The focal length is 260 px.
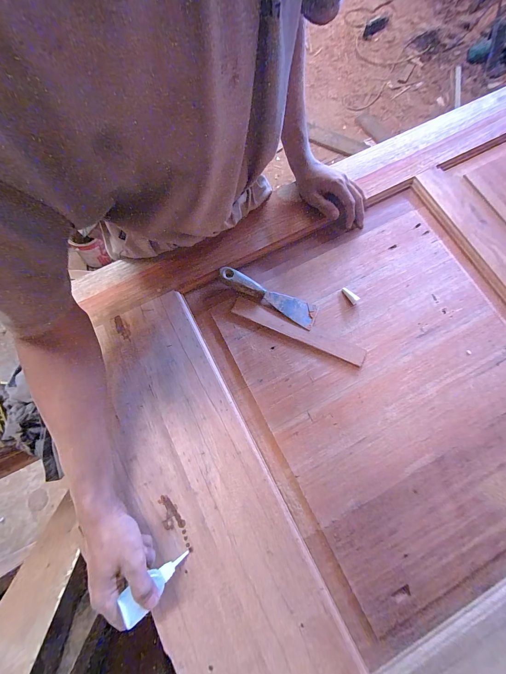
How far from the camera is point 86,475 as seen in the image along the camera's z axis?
0.32m

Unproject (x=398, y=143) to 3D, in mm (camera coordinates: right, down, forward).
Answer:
(297, -396, 532)

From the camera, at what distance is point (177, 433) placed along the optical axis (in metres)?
0.40

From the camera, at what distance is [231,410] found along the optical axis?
40.5 cm

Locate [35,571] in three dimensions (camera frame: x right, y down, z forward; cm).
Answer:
(-43.6, 47.1, 52.2)

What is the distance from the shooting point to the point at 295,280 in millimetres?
467

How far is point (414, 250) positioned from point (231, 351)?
1.263 feet

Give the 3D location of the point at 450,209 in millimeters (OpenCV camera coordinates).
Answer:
(380, -246, 502)

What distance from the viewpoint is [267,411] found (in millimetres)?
414

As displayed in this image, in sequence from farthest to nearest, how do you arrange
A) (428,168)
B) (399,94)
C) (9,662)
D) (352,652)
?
(399,94), (428,168), (9,662), (352,652)

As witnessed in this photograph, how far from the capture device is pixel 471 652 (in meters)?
0.34

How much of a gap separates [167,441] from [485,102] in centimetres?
93.1

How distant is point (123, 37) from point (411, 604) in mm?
666

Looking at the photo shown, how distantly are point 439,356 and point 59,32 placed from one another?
22.06 inches

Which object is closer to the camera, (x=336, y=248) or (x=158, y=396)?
(x=158, y=396)

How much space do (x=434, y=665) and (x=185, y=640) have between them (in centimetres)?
32.6

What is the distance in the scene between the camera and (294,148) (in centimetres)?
46.9

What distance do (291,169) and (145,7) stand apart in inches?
14.25

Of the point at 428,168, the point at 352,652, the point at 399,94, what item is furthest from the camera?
the point at 399,94

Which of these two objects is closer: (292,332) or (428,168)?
(292,332)

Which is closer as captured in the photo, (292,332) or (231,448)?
(231,448)

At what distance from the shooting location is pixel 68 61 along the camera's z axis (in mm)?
175

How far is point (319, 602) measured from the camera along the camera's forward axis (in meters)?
0.35
